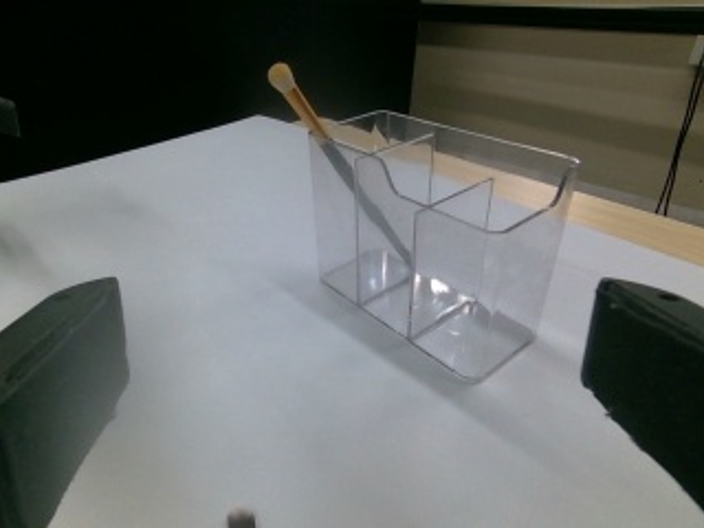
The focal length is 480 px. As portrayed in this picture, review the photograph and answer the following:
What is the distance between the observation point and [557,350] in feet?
0.855

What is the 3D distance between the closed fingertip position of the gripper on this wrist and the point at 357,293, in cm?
17.6

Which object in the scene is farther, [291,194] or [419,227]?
[291,194]

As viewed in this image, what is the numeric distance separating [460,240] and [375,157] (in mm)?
58

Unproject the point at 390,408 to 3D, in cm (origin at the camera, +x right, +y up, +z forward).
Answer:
(1.8, -6.8, 22.9)

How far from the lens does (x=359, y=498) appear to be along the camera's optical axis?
0.190 metres

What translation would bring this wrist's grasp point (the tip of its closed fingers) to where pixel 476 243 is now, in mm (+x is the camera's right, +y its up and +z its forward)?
(52, 15, 90)

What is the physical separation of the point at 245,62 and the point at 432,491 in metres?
1.079

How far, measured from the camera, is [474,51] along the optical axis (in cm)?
154.7

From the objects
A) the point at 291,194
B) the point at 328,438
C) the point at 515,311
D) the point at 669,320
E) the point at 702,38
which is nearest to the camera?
the point at 669,320

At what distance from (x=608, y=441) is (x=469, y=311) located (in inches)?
3.09

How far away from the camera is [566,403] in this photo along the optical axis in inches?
9.08

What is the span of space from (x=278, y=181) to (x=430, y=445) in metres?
0.316

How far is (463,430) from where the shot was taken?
0.714 feet

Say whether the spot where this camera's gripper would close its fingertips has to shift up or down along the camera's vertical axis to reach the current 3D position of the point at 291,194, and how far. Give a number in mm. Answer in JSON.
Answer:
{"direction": "up", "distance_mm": 70}

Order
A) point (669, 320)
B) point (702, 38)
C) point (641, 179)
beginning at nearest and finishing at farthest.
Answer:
point (669, 320) < point (702, 38) < point (641, 179)

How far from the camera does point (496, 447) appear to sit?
0.691 ft

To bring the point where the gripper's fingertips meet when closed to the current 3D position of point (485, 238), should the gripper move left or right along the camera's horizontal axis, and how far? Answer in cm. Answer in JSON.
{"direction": "right", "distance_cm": 5.4}

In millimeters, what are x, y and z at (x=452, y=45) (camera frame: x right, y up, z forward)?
(323, 715, 1588)

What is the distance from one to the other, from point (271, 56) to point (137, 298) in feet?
3.146

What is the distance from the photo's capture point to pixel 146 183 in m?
0.469

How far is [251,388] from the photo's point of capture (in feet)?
0.784

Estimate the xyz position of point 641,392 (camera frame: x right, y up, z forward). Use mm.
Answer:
(44, -20, 77)

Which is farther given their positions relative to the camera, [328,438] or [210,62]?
[210,62]

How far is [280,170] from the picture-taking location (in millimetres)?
488

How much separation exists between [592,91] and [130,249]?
4.515ft

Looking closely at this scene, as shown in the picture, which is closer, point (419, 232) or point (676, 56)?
point (419, 232)
